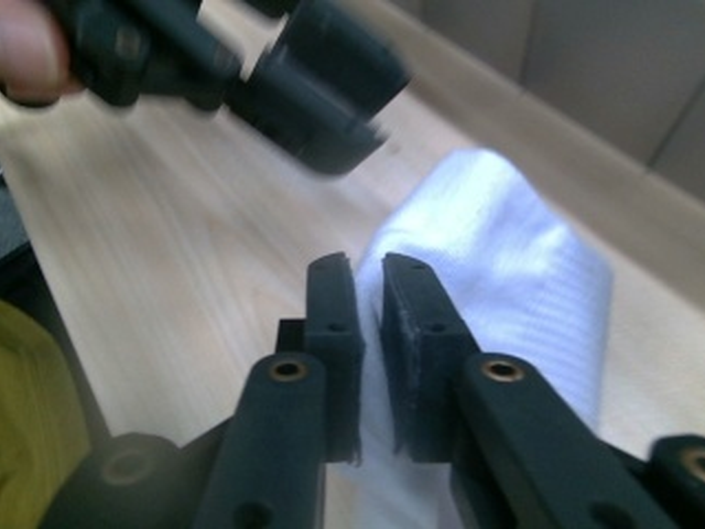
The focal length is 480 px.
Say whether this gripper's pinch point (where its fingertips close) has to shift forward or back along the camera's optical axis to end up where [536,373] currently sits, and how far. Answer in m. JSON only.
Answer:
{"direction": "back", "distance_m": 0.047}

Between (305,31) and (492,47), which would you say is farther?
(492,47)

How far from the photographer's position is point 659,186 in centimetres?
17.7

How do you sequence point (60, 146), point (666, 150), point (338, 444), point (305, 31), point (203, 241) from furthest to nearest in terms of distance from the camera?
point (60, 146) > point (203, 241) > point (666, 150) > point (305, 31) > point (338, 444)

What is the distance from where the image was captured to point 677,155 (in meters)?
0.16

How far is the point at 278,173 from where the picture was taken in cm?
20.4

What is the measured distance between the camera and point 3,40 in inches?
3.90

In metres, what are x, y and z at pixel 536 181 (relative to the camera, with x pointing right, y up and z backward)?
(0.069, 0.031, -0.185)

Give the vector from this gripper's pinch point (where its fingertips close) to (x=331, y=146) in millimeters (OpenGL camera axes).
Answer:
(-8, 39, -19)

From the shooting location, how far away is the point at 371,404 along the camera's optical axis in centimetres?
9.0

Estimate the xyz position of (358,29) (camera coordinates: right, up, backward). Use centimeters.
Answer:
(0.1, 6.9, -14.0)

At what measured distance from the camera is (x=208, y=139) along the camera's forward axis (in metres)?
0.22

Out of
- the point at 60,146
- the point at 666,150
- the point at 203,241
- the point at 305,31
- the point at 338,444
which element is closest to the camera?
the point at 338,444

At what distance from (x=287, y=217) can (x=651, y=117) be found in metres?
0.13

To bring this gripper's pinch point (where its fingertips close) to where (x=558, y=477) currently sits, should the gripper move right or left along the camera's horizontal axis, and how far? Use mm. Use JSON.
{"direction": "right", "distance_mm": 19}

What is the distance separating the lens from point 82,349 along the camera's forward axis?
17.9 centimetres

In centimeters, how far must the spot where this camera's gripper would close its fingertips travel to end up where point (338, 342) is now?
4.0

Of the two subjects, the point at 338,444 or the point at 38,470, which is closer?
the point at 338,444

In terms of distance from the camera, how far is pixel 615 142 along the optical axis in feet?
0.60

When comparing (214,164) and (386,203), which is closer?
(386,203)

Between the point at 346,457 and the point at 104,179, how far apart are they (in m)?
0.19

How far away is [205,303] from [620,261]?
149 millimetres

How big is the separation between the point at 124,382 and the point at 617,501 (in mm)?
168

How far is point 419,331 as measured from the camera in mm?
72

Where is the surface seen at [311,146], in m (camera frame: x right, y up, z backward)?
(-0.012, 0.033, -0.134)

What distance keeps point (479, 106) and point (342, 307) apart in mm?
154

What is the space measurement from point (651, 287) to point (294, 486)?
0.15m
